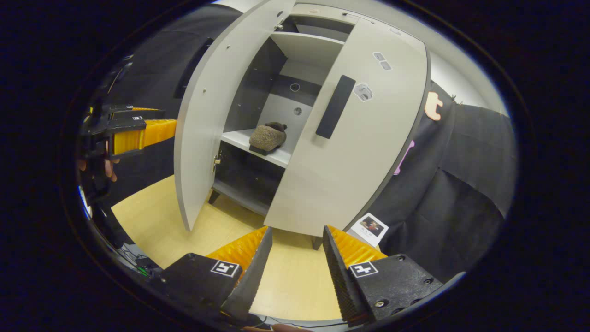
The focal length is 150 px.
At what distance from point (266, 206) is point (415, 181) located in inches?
41.86

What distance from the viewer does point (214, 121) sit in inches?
11.79

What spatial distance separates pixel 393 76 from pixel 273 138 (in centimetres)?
36.0

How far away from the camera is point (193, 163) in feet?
0.868

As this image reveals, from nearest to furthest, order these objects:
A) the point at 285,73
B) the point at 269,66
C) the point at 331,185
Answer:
the point at 331,185 < the point at 269,66 < the point at 285,73

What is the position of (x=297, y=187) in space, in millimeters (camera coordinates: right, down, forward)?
(3, 50, 358)

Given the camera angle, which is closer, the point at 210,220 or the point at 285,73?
the point at 210,220

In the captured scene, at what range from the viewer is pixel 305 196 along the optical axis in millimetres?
367

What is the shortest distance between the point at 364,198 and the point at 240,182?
0.446m

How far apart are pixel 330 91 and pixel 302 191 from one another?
0.271 m

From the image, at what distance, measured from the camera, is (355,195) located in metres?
0.356

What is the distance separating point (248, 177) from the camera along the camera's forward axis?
60.2cm

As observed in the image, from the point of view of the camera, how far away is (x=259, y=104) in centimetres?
57.5

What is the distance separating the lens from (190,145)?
0.756 feet

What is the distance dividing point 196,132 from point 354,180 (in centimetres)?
37.4

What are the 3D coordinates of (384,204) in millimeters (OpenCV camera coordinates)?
(692, 310, 987)

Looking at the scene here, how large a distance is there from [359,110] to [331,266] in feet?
1.027

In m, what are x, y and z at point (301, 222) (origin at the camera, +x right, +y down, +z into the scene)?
(0.014, 0.171, 0.403)

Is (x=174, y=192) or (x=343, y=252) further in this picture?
(x=174, y=192)

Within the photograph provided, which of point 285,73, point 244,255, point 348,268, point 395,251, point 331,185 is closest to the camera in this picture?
point 348,268

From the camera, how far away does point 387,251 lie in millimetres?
943

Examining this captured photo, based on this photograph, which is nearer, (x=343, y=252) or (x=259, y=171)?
(x=343, y=252)

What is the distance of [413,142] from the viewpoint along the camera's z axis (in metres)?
0.766
